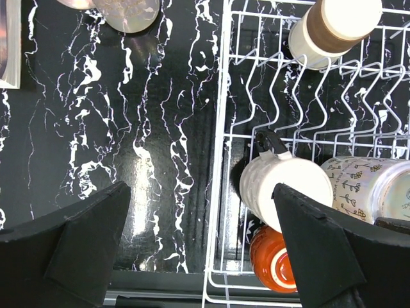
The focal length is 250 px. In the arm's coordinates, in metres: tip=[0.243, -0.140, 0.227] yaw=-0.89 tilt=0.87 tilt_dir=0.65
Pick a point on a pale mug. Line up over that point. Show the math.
Pale mug: at (365, 186)
Spot straight below the gripper: (197, 169)
Gap right in the picture ≈ 0.166 m
Gap up in the picture ≈ -0.008 m
Picture right, in the arm's axes = (cos(yaw), sin(yaw)) = (cos(-0.89), sin(-0.89)) = (0.629, -0.777)
Picture up, in the arm's axes = (-sin(yaw), cos(yaw)) = (0.777, 0.629)
Move = gap right × picture right + gap up × picture up = 0.166 × (0.629, -0.777) + (-0.008) × (0.777, 0.629) = (0.098, -0.134) m
New position = tip + move = (0.243, -0.140) + (0.098, -0.134) = (0.341, -0.274) m
Distance to move = √(0.098² + (-0.134)²) = 0.166 m
Already lined up (within 0.02 m)? 0.166 ≥ 0.02, so no
